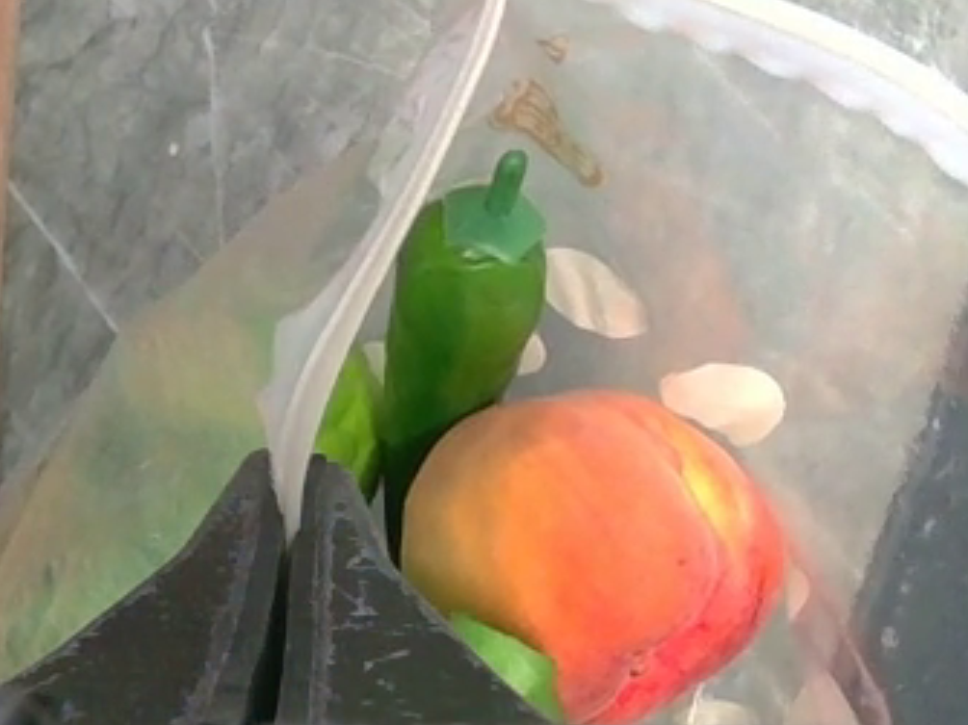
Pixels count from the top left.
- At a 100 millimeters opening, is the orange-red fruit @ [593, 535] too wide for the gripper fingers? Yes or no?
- No.
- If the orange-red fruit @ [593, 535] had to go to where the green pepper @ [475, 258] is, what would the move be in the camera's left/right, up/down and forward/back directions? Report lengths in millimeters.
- Left by 23 millimeters / up by 53 millimeters / back by 1 millimeter.
